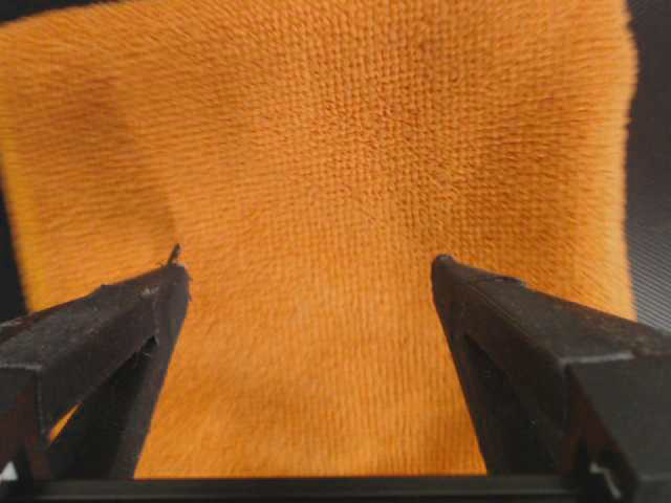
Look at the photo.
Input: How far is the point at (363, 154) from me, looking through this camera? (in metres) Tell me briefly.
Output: The z-distance from the camera to the point at (363, 154) is 0.171 m.
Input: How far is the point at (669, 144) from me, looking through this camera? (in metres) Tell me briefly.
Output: The z-distance from the camera to the point at (669, 144) is 0.173 m.
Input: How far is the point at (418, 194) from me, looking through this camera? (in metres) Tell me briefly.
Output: The z-distance from the camera to the point at (418, 194) is 0.173 m.
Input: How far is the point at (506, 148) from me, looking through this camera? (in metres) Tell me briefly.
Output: The z-distance from the camera to the point at (506, 148) is 0.168 m.
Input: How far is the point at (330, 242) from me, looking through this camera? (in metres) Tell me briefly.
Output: The z-distance from the camera to the point at (330, 242) is 0.178 m.
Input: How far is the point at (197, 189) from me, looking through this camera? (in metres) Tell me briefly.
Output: The z-distance from the camera to the point at (197, 189) is 0.177 m.
